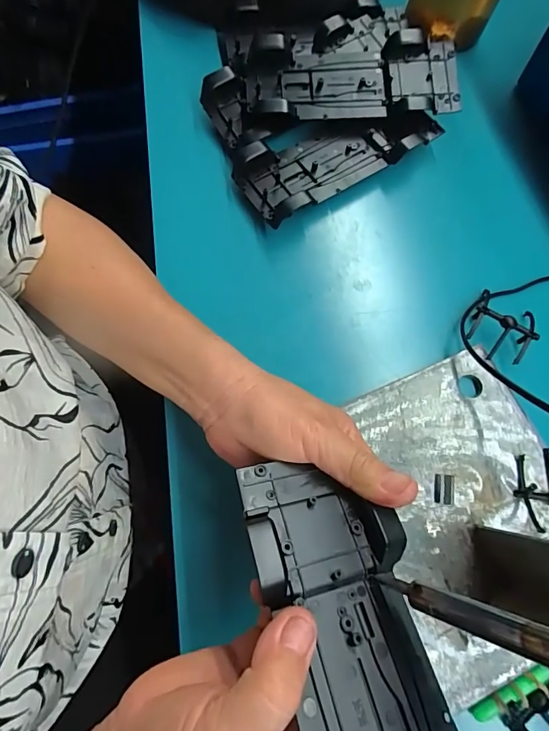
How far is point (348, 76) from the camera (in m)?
0.375
